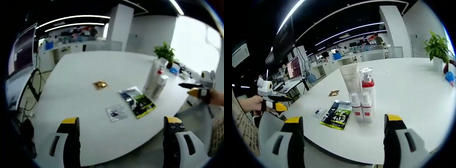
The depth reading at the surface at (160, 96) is thirty-seven centimetres.
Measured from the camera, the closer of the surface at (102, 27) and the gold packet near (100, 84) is the gold packet near (100, 84).
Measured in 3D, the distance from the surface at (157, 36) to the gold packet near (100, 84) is two hundred seventy-four centimetres.
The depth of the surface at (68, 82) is thirty-four centimetres.
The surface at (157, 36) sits one hundred ninety-two centimetres from the camera.
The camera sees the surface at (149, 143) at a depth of seventeen centimetres.
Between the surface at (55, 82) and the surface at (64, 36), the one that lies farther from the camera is the surface at (64, 36).
